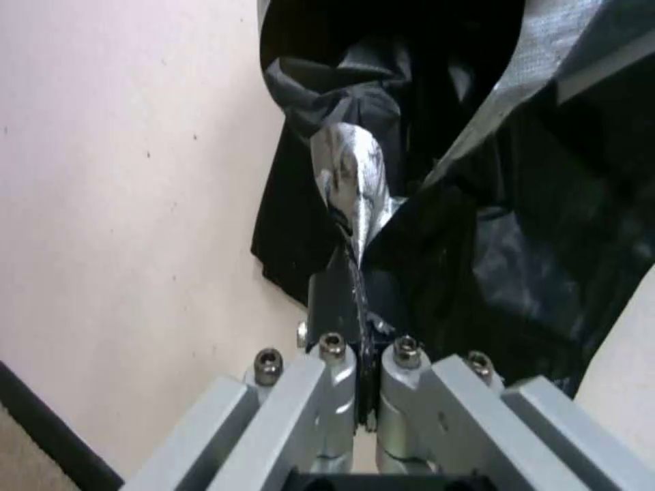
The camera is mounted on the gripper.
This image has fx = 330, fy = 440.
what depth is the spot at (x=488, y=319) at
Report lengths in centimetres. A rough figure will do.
21
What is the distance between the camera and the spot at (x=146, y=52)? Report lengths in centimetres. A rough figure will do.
35
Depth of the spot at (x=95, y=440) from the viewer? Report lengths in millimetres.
494
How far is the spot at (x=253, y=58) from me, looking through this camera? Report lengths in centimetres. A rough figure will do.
31
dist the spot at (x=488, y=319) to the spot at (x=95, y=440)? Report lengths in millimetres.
559
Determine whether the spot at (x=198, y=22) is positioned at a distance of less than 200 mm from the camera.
No
